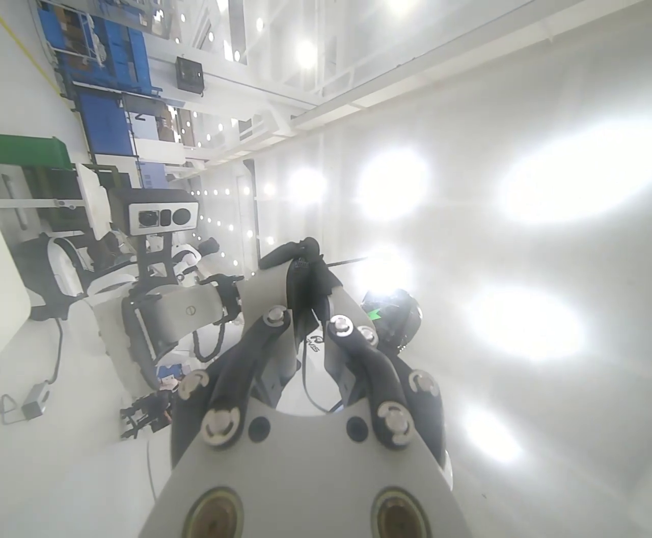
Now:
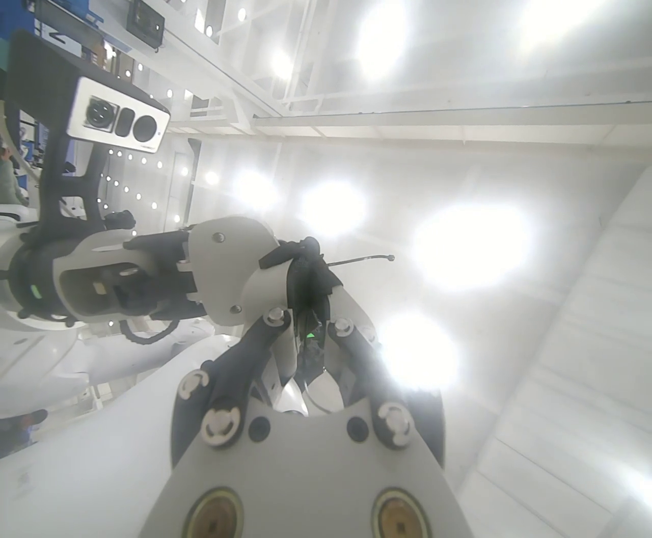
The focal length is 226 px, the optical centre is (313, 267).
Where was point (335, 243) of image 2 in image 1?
[400, 219]
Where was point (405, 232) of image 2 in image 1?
[484, 182]
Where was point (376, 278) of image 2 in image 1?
[457, 245]
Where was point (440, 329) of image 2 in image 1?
[561, 290]
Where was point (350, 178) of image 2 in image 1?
[402, 142]
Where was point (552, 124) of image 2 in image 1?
out of view
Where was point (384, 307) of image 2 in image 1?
[475, 275]
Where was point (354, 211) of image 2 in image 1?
[414, 177]
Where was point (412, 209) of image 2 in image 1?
[490, 152]
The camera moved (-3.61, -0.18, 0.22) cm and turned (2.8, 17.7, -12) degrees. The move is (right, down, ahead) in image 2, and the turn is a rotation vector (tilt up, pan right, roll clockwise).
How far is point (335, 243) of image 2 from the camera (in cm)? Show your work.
In image 1: (400, 219)
Lens distortion: small
Without the rotation = (400, 219) rotated by (-2.8, -17.7, 12) degrees = (333, 244)
Shift in x = 333 - 335 = -2 px, too small to triangulate
Depth by eye ~ 276.4 cm
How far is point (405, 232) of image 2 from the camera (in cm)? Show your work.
In image 1: (484, 182)
Lens distortion: small
Without the rotation = (484, 182) rotated by (-2.8, -17.7, 12) degrees = (401, 231)
Shift in x = 401 - 405 = -4 px, too small to triangulate
Depth by eye ~ 228.9 cm
